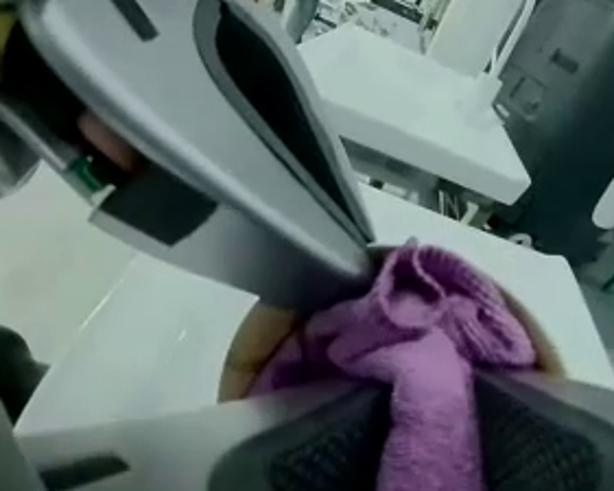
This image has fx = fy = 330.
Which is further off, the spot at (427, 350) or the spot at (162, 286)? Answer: spot at (162, 286)
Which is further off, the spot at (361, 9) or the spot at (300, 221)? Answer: spot at (361, 9)
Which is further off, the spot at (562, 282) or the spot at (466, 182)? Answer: spot at (466, 182)
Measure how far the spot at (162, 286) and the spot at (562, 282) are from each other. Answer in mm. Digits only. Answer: 373
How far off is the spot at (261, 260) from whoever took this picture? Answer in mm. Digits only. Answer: 79
